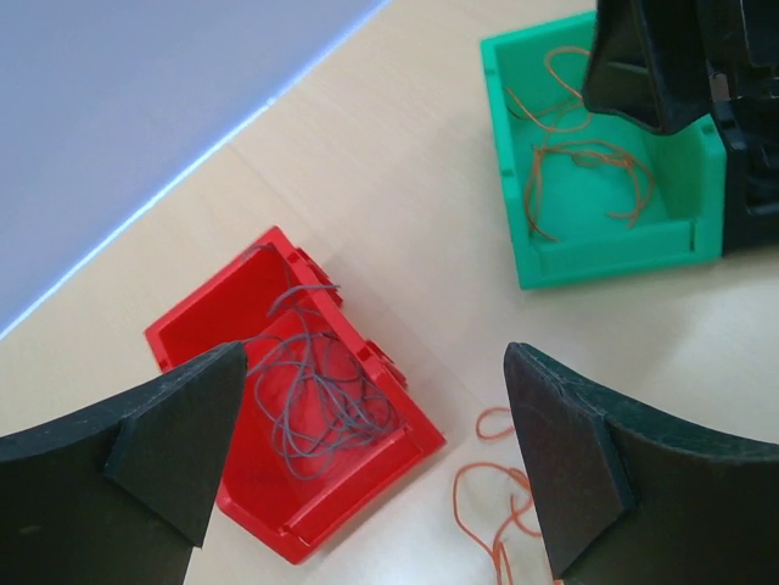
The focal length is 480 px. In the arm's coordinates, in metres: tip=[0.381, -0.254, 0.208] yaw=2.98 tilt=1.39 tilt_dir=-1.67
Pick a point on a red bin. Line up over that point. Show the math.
Red bin: pixel (196, 330)
Spot straight below the gripper: (473, 455)
Gap right in the picture ≈ -0.181 m
Gap up in the picture ≈ 0.084 m
Picture right, in the arm's axes = (cos(yaw), sin(yaw)) = (cos(2.98), sin(2.98)) = (-0.987, 0.161)
Picture up, in the arm's axes = (-sin(yaw), cos(yaw)) = (-0.161, -0.987)
Move = gap right × picture right + gap up × picture up = -0.181 × (-0.987, 0.161) + 0.084 × (-0.161, -0.987) = (0.165, -0.112) m
New position = tip + move = (0.381, -0.254) + (0.165, -0.112) = (0.546, -0.366) m
Length of the move = √(0.165² + (-0.112)²) = 0.199 m
Lined up before moving (within 0.02 m)? 0.199 ≥ 0.02, so no
